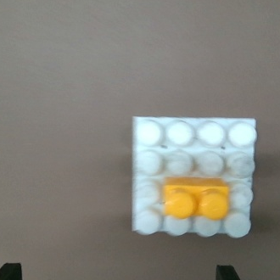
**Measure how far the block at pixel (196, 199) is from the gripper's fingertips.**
roughly 6.6 inches

